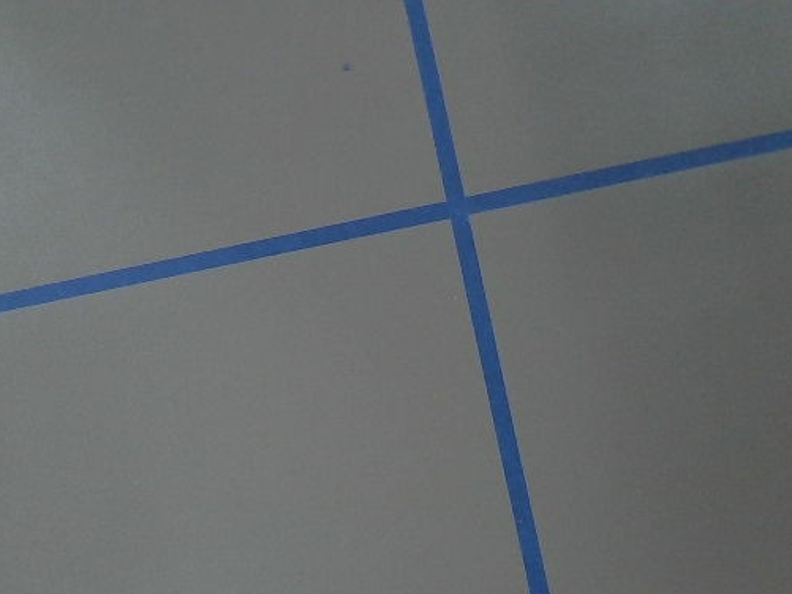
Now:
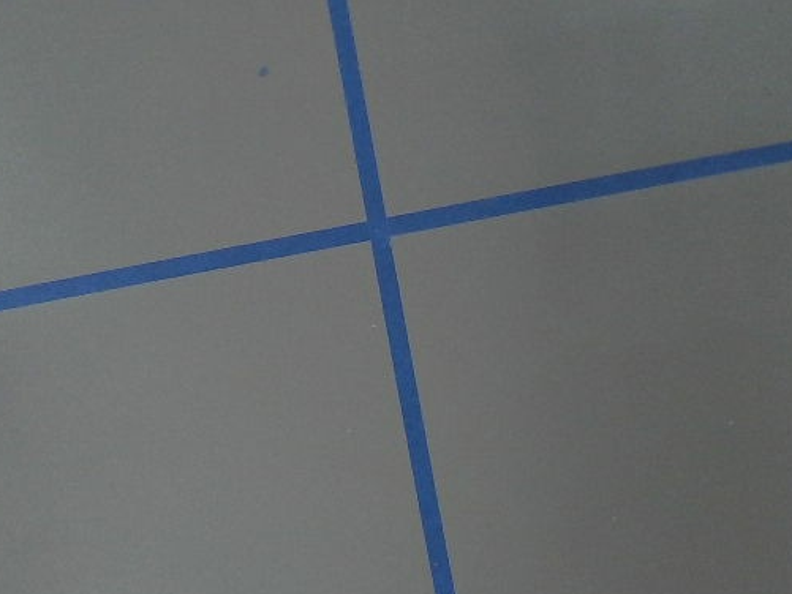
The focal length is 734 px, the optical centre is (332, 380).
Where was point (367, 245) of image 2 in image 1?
[447, 223]
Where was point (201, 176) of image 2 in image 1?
[291, 163]
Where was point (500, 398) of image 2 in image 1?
[577, 365]
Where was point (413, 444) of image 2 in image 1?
[495, 410]
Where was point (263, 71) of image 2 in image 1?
[347, 66]
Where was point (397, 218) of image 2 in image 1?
[475, 198]
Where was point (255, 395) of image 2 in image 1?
[344, 366]
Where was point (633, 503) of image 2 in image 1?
[708, 462]
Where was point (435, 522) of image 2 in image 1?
[518, 483]
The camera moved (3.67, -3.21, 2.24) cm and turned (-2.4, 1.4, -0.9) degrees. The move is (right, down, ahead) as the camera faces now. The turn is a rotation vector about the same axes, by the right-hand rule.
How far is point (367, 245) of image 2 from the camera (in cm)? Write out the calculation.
Same point in image 1: (447, 223)
Lens distortion: small
With the camera's turn undone = (447, 223) rotated by (2.4, -1.4, 0.9) degrees = (432, 193)
Parallax in x = 432 - 367 = 65 px
Pixels from centre = 432 - 332 = 100 px
Depth = (focal length * move right - pixels from centre * move ahead) / parallax = (734 * 3.67 - 100 * 2.24) / 65 = (2693.78 - 224) / 65 = 2469.78 / 65 = 38.0 cm
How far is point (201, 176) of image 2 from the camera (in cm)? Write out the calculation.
Same point in image 1: (291, 163)
Lens distortion: small
With the camera's turn undone = (291, 163) rotated by (2.4, -1.4, 0.9) degrees = (276, 128)
Parallax in x = 276 - 201 = 75 px
Pixels from centre = 276 - 332 = -56 px
Depth = (focal length * move right - pixels from centre * move ahead) / parallax = (734 * 3.67 - (-56) * 2.24) / 75 = (2693.78 - (-125.44)) / 75 = 2819.22 / 75 = 37.6 cm
